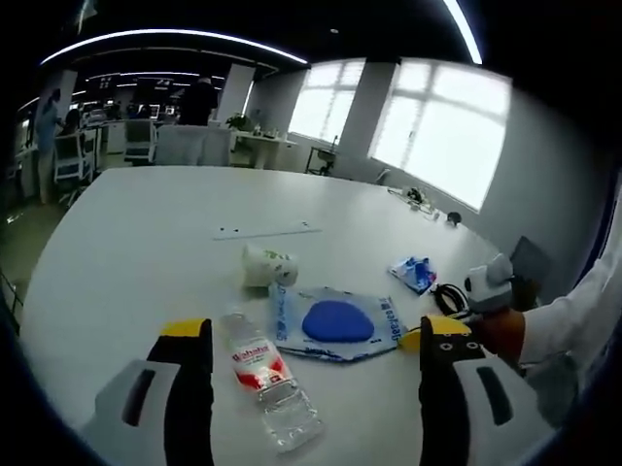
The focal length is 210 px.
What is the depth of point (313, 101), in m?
3.67
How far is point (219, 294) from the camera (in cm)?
27.1
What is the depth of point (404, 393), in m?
0.19
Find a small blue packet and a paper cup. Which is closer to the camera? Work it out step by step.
Small blue packet: at (413, 271), depth ≈ 42.3 cm
Paper cup: at (266, 266), depth ≈ 28.1 cm
Depths: 28.1 < 42.3
Answer: paper cup
